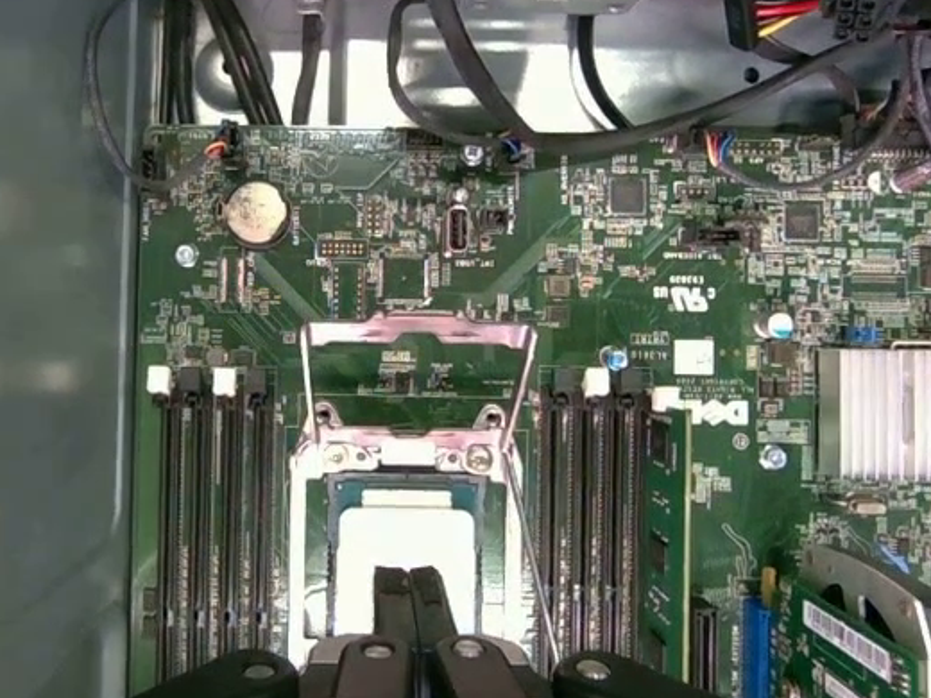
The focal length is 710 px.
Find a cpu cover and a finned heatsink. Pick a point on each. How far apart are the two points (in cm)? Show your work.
Cpu cover: at (414, 331), depth ≈ 22.8 cm
Finned heatsink: at (878, 414), depth ≈ 22.1 cm
Gap across the image ≈ 14.8 cm
Depth gap = 22.8 - 22.1 = 0.7 cm
Straight-line distance = sqrt(gap across the image^2 + depth gap^2) = sqrt(14.8^2 + 0.7^2) = 14.8 cm
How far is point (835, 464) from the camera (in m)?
0.221
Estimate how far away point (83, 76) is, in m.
0.196
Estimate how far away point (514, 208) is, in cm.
23.6
